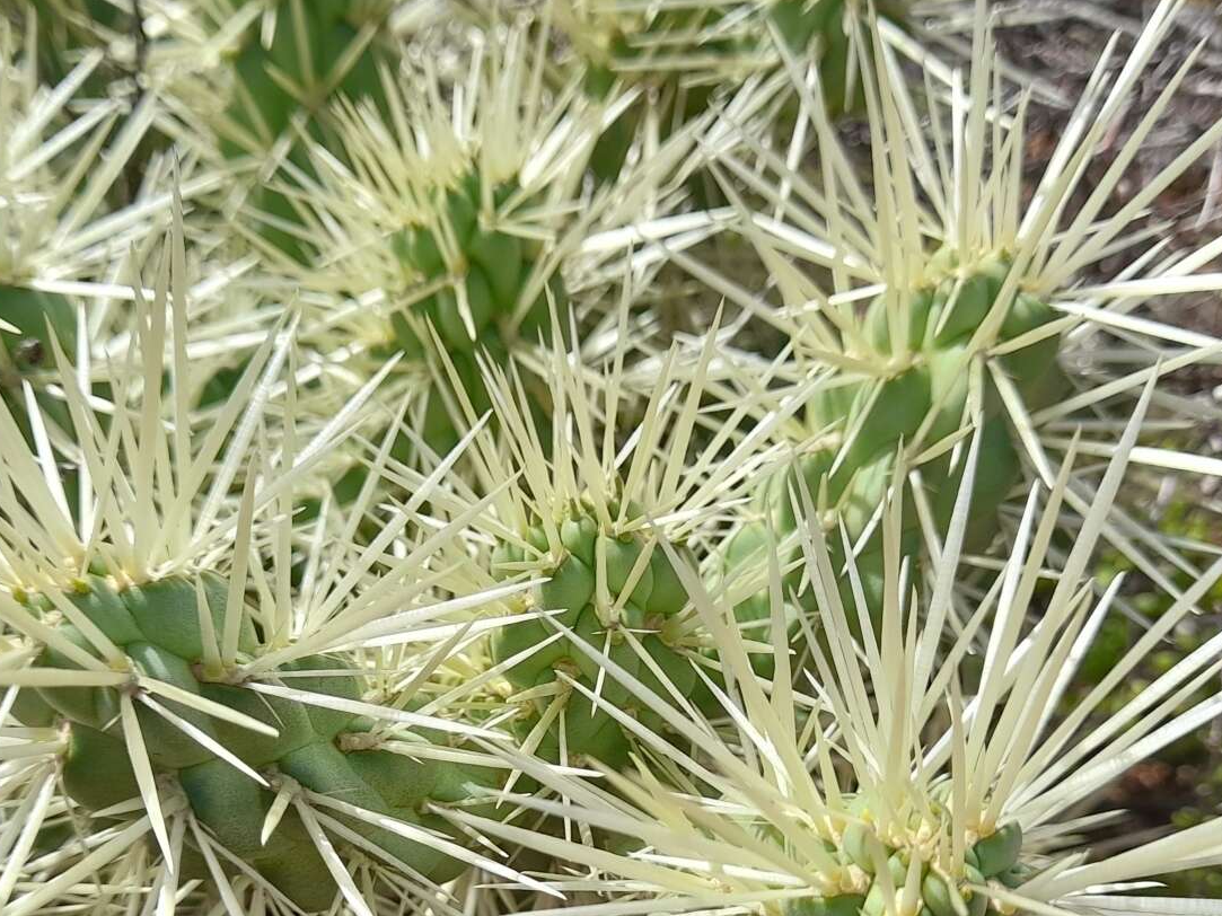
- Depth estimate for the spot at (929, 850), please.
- 17.1 cm
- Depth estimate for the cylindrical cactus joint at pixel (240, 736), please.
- 19.9 cm
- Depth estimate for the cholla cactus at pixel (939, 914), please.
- 16.9 cm
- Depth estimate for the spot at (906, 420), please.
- 22.7 cm
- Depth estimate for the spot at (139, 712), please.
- 18.9 cm
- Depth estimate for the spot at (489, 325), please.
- 26.9 cm
